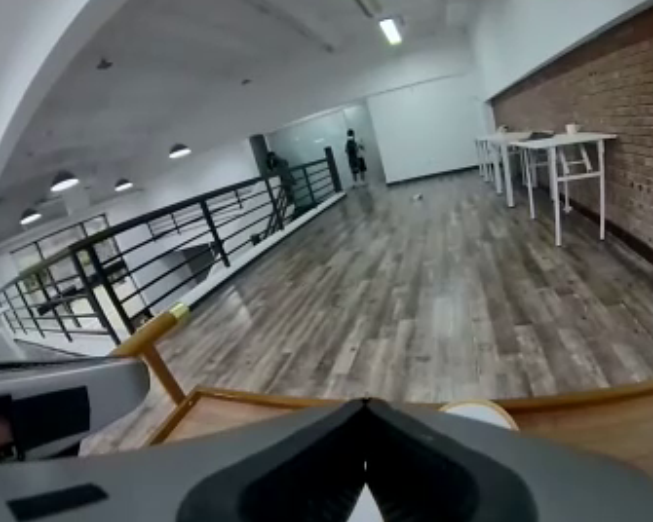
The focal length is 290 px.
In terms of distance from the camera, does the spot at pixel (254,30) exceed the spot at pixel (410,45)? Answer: No
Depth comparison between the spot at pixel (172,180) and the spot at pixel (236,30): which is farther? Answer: The spot at pixel (172,180)
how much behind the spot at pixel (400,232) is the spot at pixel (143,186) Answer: 3.32 m
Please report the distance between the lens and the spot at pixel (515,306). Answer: 1.37 m
